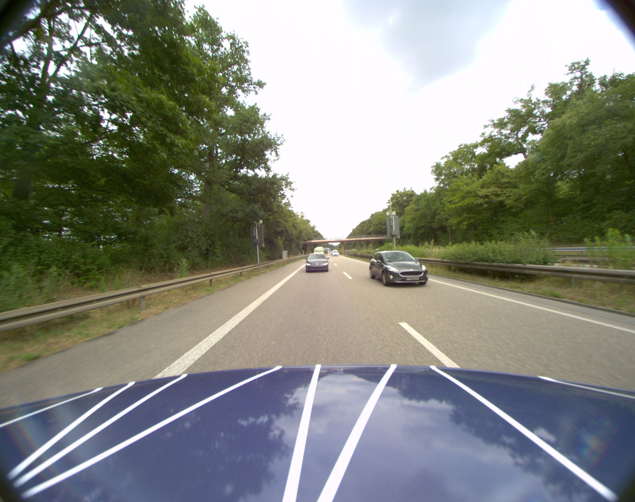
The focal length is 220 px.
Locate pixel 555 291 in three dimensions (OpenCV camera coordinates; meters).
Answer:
(7.09, 1.12, 6.66)

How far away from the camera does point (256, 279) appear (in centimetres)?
1414

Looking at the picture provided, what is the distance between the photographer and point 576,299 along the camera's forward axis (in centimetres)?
585

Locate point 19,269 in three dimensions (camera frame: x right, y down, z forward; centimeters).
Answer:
(-892, 48, 665)

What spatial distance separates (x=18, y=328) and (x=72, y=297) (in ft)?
17.0

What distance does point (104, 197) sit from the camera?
1054 centimetres

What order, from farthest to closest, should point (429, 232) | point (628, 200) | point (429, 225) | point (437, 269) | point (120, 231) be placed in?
point (429, 232) → point (429, 225) → point (628, 200) → point (437, 269) → point (120, 231)

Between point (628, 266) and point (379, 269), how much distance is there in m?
7.05

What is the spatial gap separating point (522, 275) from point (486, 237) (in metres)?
31.5

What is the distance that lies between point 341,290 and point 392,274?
2.92m

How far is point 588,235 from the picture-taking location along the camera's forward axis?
804 inches

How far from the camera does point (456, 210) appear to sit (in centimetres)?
3537

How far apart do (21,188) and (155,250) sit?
4749 mm

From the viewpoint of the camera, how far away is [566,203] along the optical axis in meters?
23.3

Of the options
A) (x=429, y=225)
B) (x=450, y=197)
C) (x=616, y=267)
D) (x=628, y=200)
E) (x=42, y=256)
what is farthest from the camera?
(x=429, y=225)

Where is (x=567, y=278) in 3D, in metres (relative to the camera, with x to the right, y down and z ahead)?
(6.84, 0.69, 6.13)

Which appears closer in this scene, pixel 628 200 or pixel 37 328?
pixel 37 328

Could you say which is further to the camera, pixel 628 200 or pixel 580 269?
pixel 628 200

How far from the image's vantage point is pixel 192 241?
15.9m

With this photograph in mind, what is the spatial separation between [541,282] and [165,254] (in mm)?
17173

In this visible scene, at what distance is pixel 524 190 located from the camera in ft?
80.7

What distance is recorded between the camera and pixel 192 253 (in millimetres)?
15114

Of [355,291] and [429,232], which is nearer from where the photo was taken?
[355,291]
